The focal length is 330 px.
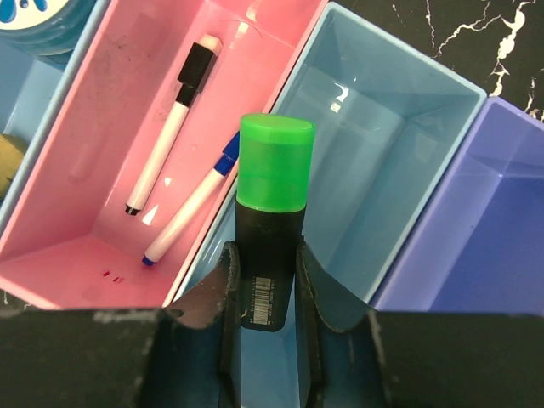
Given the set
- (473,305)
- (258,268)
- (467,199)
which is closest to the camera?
(258,268)

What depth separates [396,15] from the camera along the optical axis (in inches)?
7.79

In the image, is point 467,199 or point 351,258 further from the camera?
point 467,199

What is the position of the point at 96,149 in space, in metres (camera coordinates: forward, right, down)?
(0.164, -0.089, -0.029)

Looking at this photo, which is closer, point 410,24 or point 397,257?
point 397,257

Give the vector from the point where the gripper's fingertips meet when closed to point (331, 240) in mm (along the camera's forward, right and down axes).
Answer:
(59, 37, 1)

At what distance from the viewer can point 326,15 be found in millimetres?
127

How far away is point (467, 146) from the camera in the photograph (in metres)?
0.133

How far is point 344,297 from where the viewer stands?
0.087 meters

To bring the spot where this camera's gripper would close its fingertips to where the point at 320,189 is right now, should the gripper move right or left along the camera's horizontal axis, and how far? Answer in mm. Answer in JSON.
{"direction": "right", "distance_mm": 30}

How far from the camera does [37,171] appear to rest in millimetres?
133

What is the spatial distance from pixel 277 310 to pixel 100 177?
0.122 meters

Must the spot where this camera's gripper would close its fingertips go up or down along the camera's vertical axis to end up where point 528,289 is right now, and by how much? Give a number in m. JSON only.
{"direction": "down", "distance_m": 0.019}

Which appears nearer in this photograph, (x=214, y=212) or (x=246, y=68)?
(x=214, y=212)

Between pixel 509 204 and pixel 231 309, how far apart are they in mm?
182

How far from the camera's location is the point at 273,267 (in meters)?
0.130

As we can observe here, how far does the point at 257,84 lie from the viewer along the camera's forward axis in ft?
0.639

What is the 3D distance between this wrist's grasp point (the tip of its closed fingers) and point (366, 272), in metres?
0.044

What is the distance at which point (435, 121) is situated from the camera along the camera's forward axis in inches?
6.28

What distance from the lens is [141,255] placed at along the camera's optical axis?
0.204 metres

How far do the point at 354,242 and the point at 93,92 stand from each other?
0.479 feet

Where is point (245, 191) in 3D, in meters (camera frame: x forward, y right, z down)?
(0.120, -0.011, -0.006)

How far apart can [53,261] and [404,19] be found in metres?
0.235

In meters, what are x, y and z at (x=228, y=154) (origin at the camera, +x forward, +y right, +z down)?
(0.188, -0.027, -0.030)

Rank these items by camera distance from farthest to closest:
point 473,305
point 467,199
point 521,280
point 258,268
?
point 467,199
point 473,305
point 521,280
point 258,268

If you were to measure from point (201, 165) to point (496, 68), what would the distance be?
190 mm

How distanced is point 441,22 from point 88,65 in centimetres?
19.5
